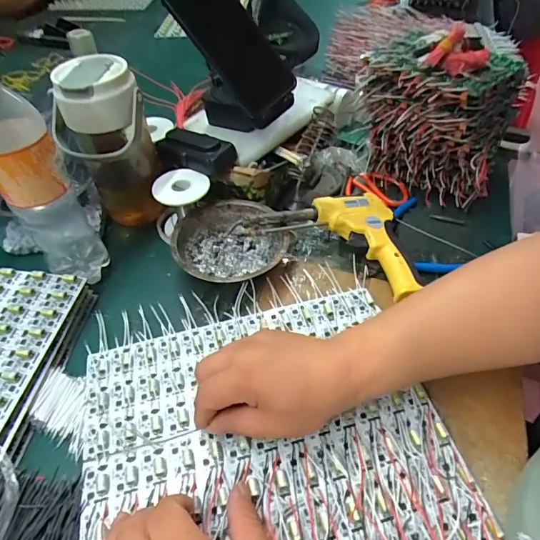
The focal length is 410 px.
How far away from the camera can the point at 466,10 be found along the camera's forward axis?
1.000 metres

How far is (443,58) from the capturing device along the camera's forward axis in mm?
439

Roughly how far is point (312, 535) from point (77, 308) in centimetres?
30.5

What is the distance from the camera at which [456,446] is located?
0.324 m

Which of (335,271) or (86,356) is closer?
(86,356)

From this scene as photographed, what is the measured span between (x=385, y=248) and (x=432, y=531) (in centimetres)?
25.6

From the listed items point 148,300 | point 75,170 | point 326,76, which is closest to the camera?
point 148,300

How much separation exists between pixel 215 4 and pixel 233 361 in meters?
0.402

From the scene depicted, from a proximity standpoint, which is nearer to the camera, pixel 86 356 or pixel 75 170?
pixel 86 356

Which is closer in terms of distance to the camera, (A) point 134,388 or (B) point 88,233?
(A) point 134,388

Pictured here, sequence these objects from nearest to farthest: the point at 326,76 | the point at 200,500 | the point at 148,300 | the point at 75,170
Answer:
the point at 200,500 < the point at 148,300 < the point at 75,170 < the point at 326,76

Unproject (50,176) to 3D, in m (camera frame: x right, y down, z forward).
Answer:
(-0.195, -0.084, 0.361)

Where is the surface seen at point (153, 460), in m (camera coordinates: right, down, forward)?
(-0.094, 0.154, 0.328)

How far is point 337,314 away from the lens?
1.360 feet

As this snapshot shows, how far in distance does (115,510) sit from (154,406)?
8.1 cm

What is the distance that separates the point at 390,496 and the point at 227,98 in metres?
0.445

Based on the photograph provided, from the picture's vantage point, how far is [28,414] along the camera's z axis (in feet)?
1.142

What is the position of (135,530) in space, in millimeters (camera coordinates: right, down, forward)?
(-82, 158, 247)

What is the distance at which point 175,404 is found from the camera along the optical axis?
35.8 cm

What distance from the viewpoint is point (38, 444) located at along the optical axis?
341 millimetres

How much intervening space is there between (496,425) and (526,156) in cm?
40.9

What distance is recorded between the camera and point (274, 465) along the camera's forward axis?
0.321 meters

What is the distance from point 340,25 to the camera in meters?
0.837
